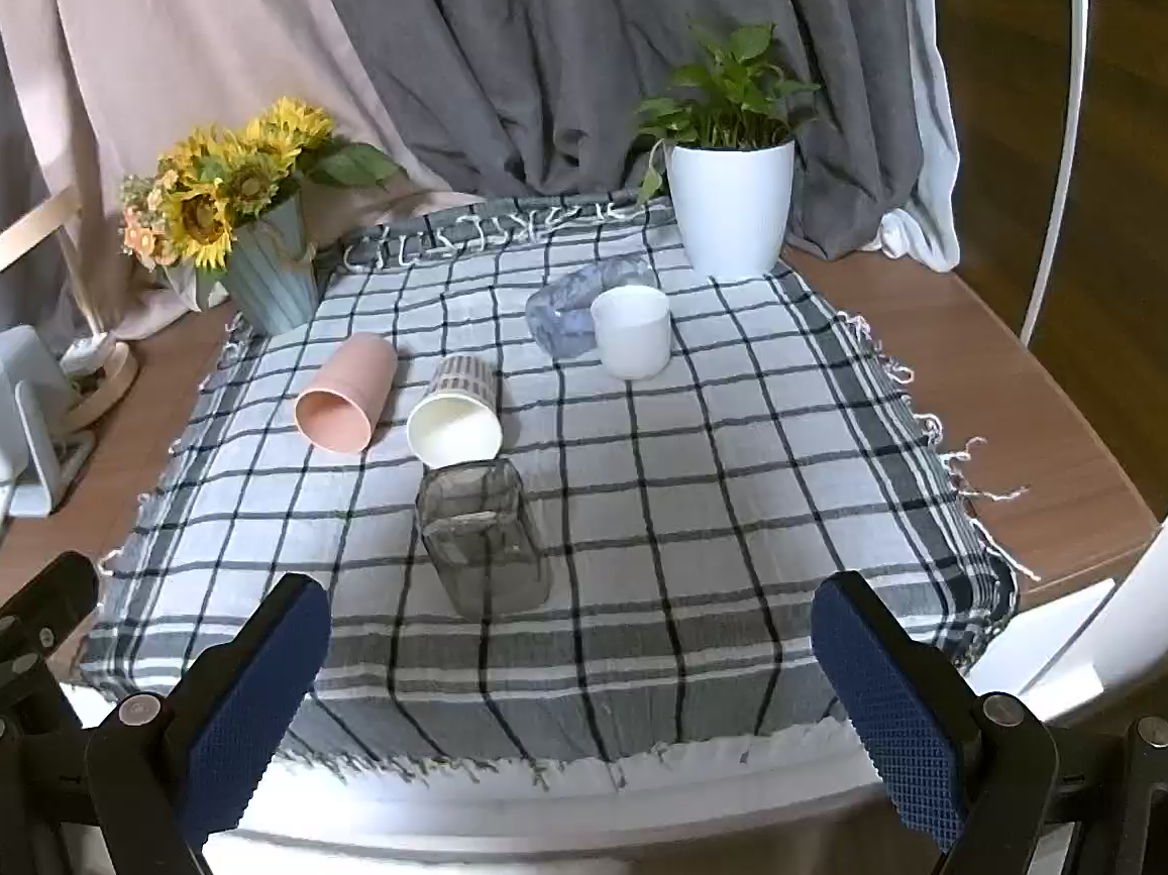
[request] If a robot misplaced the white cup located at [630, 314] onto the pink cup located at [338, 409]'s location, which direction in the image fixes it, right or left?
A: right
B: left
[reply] A: right
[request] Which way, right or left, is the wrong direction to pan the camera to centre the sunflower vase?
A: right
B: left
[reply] A: right
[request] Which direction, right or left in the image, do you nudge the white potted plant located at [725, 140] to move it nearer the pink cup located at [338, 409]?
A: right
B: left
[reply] B: left
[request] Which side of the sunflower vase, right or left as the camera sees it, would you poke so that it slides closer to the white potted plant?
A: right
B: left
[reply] B: left
